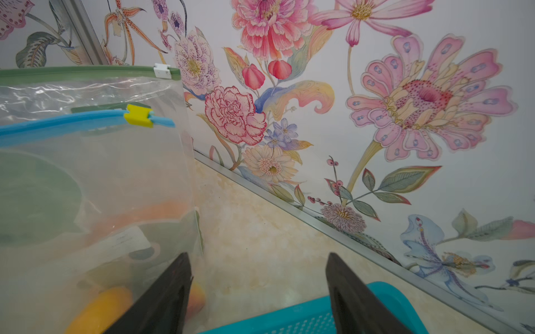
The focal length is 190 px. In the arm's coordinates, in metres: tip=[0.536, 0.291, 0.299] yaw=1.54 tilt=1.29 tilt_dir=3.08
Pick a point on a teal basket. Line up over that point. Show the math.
Teal basket: pixel (307, 318)
Where the gripper would land: (246, 326)
Gap right in the picture ~ 0.072 m
Gap up in the picture ~ 0.009 m
Picture right, in the arm's axes = (cos(yaw), sin(yaw)) = (cos(1.54), sin(1.54)) = (0.031, 1.000)
Picture up, in the arm's axes = (-sin(yaw), cos(yaw)) = (-1.000, 0.031)
Move = gap right * picture right + gap up * picture up = 0.072 * (0.031, 1.000) + 0.009 * (-1.000, 0.031) = (-0.007, 0.072) m
Target = tip + move = (0.536, 0.291) + (-0.007, 0.072) = (0.529, 0.363) m
Distance to move = sqrt((-0.007)**2 + 0.072**2) = 0.072 m
Lined up to begin with (within 0.02 m)? 0.072 >= 0.02, so no
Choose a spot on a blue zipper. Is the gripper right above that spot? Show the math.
Blue zipper: pixel (58, 125)
Where the gripper would land: (246, 326)
Gap right in the picture ~ -0.168 m
Gap up in the picture ~ 0.093 m
Picture right, in the arm's axes = (cos(yaw), sin(yaw)) = (cos(1.54), sin(1.54)) = (0.031, 1.000)
Picture up, in the arm's axes = (-sin(yaw), cos(yaw)) = (-1.000, 0.031)
Move = gap right * picture right + gap up * picture up = -0.168 * (0.031, 1.000) + 0.093 * (-1.000, 0.031) = (-0.098, -0.165) m
Target = tip + move = (0.536, 0.291) + (-0.098, -0.165) = (0.438, 0.126) m
Distance to move = sqrt((-0.098)**2 + (-0.165)**2) = 0.192 m
Lined up (within 0.02 m)? 0.192 >= 0.02, so no
